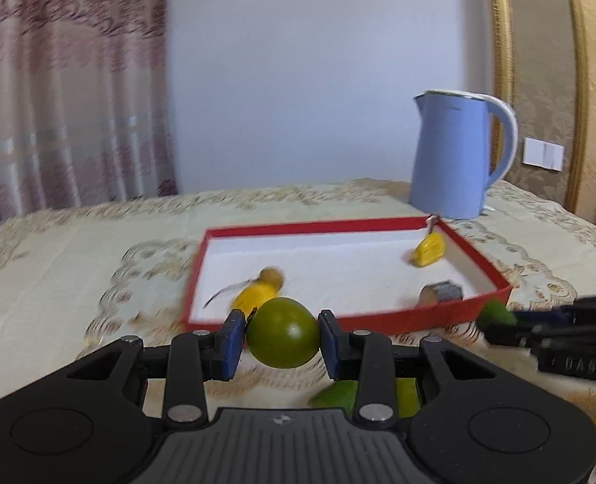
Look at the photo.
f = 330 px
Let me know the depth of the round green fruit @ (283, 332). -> 12.9 centimetres
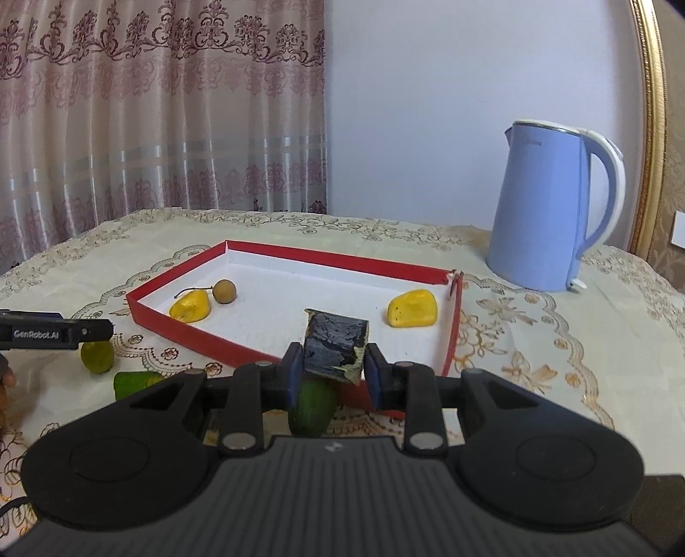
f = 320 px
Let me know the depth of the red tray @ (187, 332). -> 25.6 centimetres
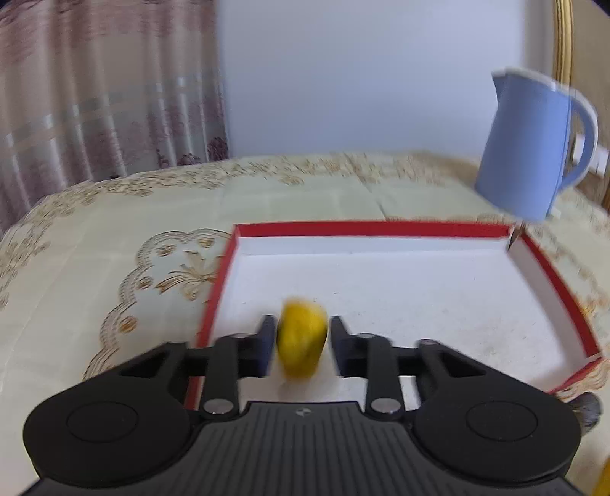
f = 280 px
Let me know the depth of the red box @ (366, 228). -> 26.8 centimetres
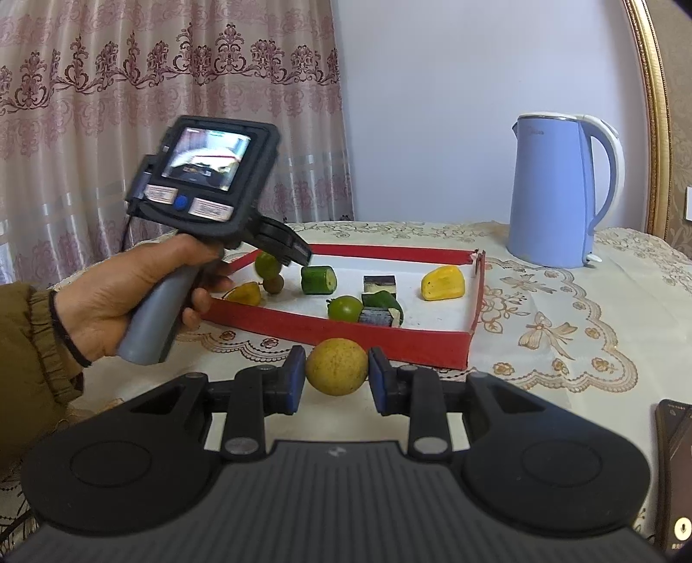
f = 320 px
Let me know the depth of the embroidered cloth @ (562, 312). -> 28.5 centimetres
